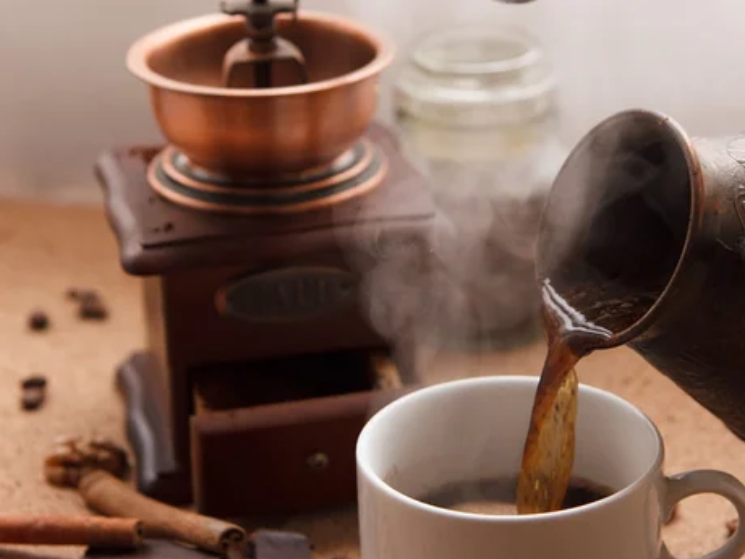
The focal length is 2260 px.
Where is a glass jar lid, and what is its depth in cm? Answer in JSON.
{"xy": [475, 76], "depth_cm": 81.5}
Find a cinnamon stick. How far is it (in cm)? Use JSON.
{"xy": [157, 514], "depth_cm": 69.4}
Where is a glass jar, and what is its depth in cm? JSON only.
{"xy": [483, 174], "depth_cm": 81.5}
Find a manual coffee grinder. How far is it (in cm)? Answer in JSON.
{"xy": [277, 229], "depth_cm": 71.0}
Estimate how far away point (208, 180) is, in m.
0.73
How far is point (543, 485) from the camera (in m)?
0.62
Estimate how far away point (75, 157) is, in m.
0.95
